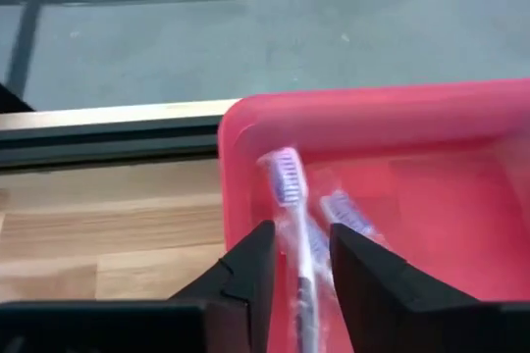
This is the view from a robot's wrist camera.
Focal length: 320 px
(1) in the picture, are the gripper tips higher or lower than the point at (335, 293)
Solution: higher
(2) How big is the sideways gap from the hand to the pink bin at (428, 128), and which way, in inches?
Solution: right 3.0 in
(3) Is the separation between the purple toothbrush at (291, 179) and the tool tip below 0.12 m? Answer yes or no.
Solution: yes
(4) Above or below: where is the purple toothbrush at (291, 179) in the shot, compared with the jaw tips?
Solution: above
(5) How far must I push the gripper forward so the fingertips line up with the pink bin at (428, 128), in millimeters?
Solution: 82 mm
